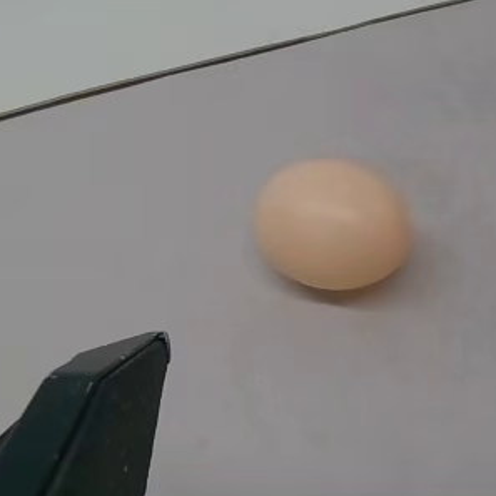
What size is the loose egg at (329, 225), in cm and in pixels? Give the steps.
True size ≈ 4.6 cm
Edge pixels: (254, 225), (413, 225)
Size in the image = 413 - 254 = 159 px
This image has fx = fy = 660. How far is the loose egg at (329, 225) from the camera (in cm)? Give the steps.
Distance from the camera = focal length · true size / size in the image = 660 · 4.6 / 159 = 19.1 cm
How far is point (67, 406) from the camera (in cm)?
7.1
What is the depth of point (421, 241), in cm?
21.1
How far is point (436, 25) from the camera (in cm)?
27.3
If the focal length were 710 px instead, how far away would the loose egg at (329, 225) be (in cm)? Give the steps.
Distance from the camera = focal length · true size / size in the image = 710 · 4.6 / 159 = 20.5 cm
